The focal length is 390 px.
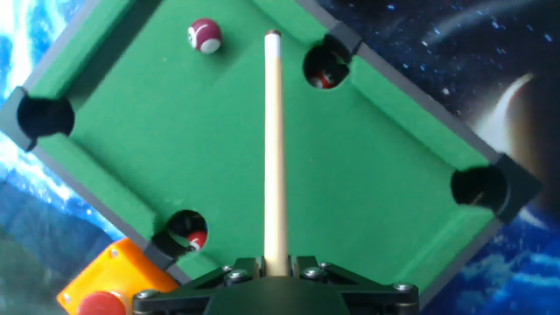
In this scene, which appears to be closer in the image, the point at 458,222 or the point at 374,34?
the point at 458,222

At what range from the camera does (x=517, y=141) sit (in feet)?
1.115

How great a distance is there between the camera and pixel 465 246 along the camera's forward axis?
0.946ft

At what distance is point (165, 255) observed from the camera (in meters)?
0.301

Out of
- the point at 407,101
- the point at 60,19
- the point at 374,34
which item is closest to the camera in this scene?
the point at 407,101

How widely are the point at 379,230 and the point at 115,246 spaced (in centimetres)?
20.8

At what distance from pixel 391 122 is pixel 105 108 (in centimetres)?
22.8

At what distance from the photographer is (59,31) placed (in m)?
0.375

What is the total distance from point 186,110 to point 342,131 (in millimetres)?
124

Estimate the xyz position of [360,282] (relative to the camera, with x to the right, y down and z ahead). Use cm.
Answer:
(2.6, 4.3, 13.3)

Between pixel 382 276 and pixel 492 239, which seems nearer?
pixel 382 276

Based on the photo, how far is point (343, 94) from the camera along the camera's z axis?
30.1cm

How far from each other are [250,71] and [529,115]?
0.785 feet

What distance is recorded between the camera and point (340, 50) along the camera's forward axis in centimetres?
28.9

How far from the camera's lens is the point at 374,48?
345 mm

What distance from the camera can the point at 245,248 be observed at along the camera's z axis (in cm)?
31.7

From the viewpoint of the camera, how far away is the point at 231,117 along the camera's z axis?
0.311 metres

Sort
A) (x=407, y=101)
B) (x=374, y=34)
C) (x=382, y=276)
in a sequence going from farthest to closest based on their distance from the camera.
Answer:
(x=374, y=34), (x=382, y=276), (x=407, y=101)

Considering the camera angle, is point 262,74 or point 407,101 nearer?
point 407,101

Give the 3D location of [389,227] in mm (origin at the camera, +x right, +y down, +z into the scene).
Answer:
(82, 56, 303)

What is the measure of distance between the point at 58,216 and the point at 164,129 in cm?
16.5

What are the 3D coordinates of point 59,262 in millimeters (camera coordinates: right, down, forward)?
(-220, 108, 393)

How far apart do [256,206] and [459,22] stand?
0.759 feet
